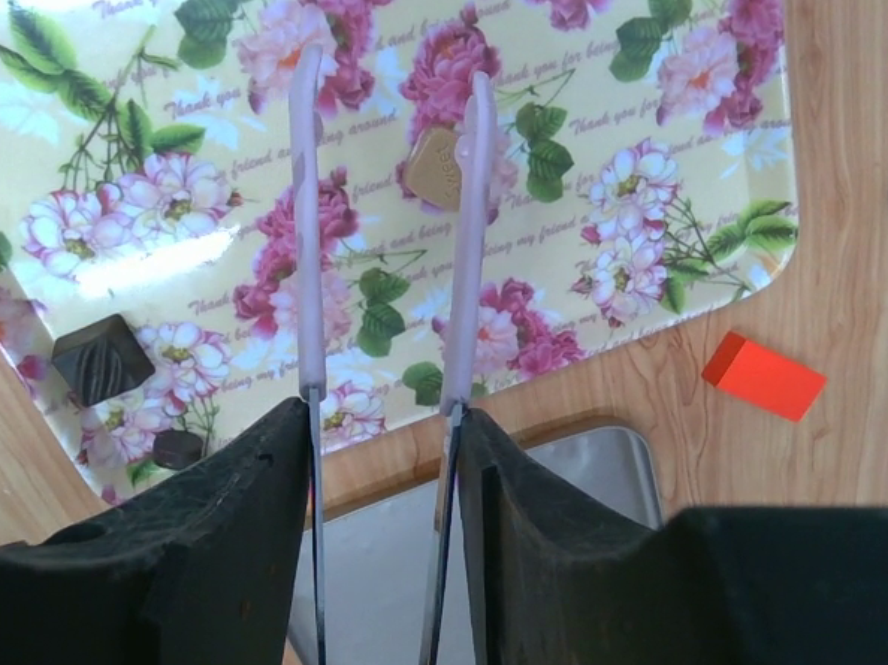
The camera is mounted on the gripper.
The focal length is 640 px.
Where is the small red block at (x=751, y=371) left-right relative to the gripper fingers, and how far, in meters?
Probably 0.155m right.
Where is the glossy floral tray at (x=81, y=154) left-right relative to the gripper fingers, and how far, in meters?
Probably 0.105m left.
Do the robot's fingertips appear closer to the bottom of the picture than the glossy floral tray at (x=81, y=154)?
Yes.
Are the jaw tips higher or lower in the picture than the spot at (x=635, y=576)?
The jaw tips are higher in the picture.
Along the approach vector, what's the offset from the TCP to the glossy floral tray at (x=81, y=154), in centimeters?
10.4cm or so.
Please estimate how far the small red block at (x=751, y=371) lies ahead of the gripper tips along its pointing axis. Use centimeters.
8.5cm.
